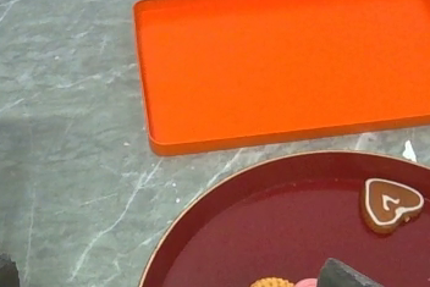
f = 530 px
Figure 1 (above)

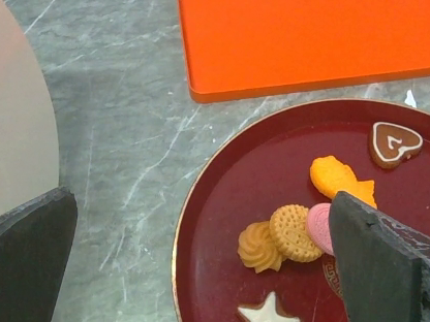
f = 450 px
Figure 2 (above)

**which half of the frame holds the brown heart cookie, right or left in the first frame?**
right

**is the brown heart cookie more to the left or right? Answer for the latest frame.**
right

